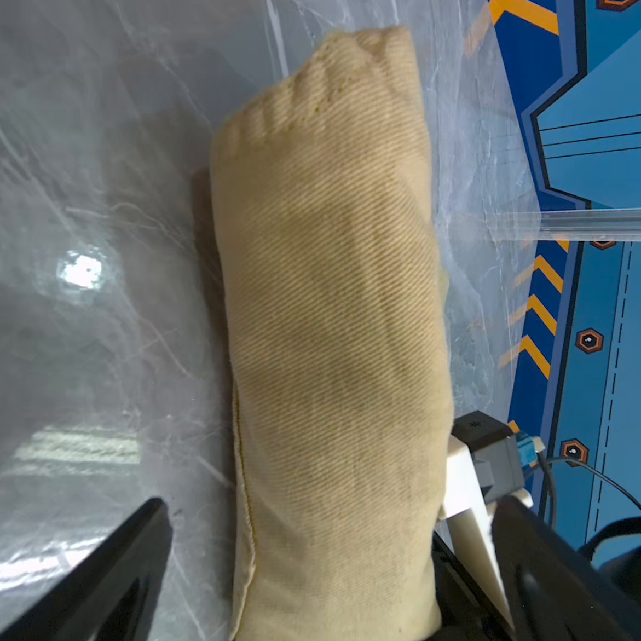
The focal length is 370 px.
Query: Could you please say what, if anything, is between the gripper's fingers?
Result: A long tan fabric item
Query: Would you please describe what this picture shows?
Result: A long tan fabric item with visible stitching lies on a shiny grey marbled surface between dark gripper fingers, with a blue patterned area, cables and a small device to the right.
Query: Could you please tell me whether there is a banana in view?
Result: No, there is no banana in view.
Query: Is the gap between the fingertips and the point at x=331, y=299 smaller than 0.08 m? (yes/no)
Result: Yes.
